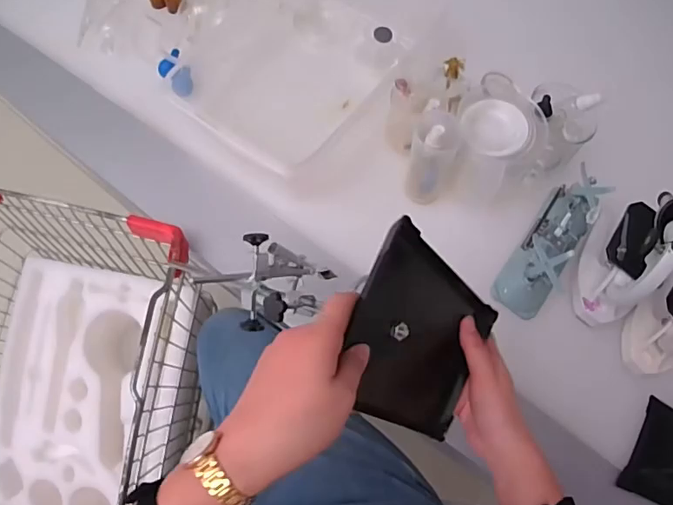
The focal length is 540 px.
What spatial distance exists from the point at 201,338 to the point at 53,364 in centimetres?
26.0

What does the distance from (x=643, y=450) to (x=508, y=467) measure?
365mm

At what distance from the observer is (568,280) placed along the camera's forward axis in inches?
27.54

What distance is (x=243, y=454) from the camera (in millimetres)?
289

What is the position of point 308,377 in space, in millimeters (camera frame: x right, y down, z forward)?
(-16, 74, 310)

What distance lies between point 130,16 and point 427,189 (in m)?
0.592

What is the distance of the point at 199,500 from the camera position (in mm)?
279

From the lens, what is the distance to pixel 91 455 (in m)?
0.737

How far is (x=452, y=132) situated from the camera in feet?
1.954

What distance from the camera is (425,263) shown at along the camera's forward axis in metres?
0.403

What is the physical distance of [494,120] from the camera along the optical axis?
2.029 feet

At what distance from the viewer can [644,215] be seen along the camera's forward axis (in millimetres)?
602

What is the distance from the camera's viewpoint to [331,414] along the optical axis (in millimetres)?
307

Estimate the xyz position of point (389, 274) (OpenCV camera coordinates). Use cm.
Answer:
(3.8, 1.5, 37.8)

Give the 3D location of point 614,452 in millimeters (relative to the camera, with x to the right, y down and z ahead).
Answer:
(381, 267, 621)
